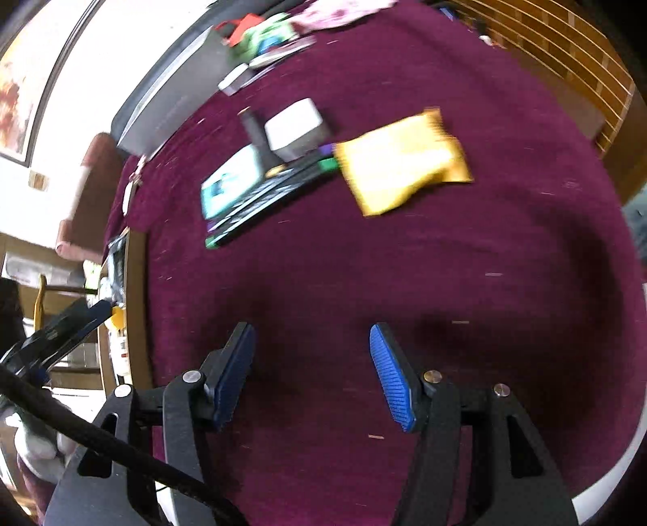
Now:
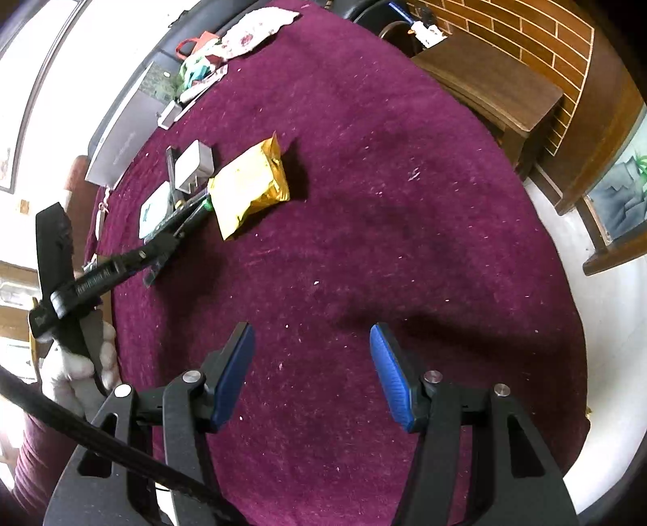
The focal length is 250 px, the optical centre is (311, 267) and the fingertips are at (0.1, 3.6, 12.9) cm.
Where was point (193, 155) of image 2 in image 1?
[307, 115]
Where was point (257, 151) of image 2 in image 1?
[423, 121]
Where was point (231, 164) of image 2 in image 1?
[377, 130]
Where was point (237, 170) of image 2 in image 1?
[392, 137]
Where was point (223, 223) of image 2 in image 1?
[368, 194]
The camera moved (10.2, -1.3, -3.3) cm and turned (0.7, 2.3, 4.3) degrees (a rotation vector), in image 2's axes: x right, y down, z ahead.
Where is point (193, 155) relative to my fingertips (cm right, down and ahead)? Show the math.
Same point in image 1: (307, 115)
Lens distortion: too large to triangulate
Depth by eye ≈ 22.8 cm
Right of the camera ≈ -12.7 cm
Down from the camera ≈ -12.0 cm
From the fingertips = (right, down, depth) - fingertips = (-12.7, -12.0, 22.8) - (0.1, 3.6, 12.9) = (-12.8, -15.6, 9.9) cm
If I closed now, would that point be between the fingertips? no
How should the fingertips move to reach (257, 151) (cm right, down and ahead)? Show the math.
Same point in image 1: (423, 121)
Lens distortion: too large to triangulate
Depth by eye ≈ 16.9 cm
Right of the camera ≈ -4.1 cm
Down from the camera ≈ -8.7 cm
From the fingertips = (right, down, depth) - fingertips = (-4.1, -8.7, 16.9) - (0.1, 3.6, 12.9) = (-4.2, -12.3, 4.0) cm
If I closed now, would that point be between the fingertips? no
